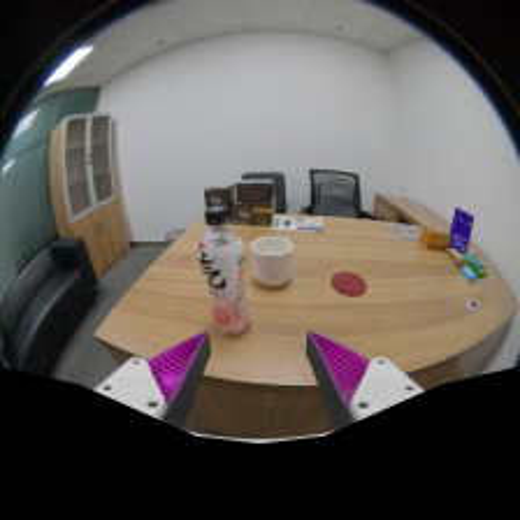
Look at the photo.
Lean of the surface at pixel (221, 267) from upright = 4 deg
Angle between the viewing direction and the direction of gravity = 59 deg
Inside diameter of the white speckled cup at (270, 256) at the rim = 8.3 cm
